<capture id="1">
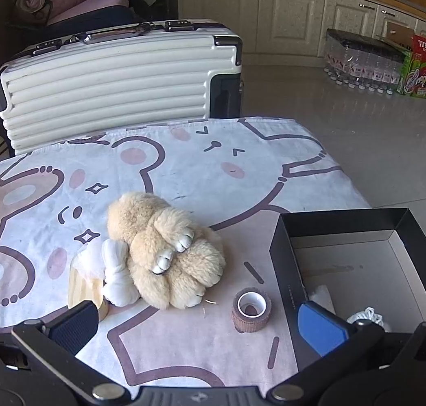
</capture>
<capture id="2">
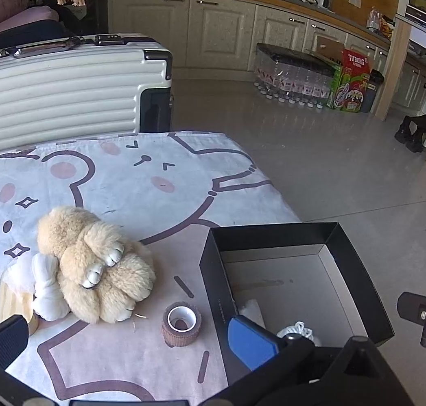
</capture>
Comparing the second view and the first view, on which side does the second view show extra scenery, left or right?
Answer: right
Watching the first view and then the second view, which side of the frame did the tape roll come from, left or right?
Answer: right
